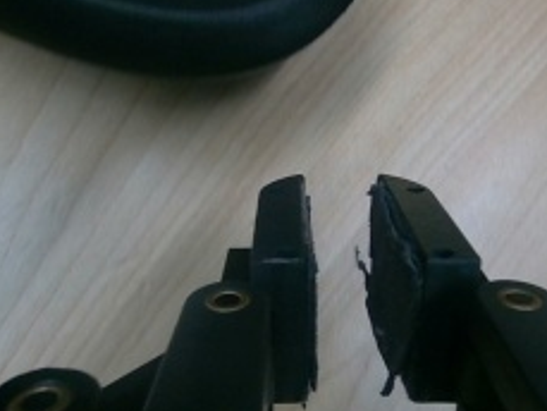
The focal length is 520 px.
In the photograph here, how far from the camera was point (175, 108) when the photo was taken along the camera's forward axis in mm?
144

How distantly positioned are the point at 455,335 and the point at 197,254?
0.075 m

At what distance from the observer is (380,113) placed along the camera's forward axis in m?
0.148

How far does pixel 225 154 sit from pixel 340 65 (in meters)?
0.042

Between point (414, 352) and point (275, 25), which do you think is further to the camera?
point (275, 25)

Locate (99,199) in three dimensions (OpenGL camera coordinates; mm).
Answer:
(-45, 1, -138)

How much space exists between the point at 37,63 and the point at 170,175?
0.154ft

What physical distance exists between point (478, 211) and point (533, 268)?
2.3 cm

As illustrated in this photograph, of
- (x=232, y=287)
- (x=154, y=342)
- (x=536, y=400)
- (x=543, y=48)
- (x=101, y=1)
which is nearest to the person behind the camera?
(x=536, y=400)

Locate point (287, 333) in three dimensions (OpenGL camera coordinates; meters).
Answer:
(0.002, -0.021, -0.085)

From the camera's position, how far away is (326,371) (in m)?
0.133

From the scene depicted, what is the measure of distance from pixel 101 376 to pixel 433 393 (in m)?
0.084

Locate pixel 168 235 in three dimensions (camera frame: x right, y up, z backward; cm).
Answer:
(-2.7, -0.8, -13.8)

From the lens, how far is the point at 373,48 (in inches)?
5.95

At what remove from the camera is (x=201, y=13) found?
0.113 metres

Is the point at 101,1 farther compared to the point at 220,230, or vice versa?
the point at 220,230

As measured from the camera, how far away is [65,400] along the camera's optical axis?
0.199 feet

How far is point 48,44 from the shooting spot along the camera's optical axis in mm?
116

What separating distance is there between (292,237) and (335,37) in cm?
8.5

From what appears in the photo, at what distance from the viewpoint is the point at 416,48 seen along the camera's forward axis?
152mm

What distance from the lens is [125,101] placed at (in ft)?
0.472

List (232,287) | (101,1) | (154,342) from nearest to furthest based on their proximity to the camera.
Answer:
(232,287), (101,1), (154,342)

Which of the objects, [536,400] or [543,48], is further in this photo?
[543,48]
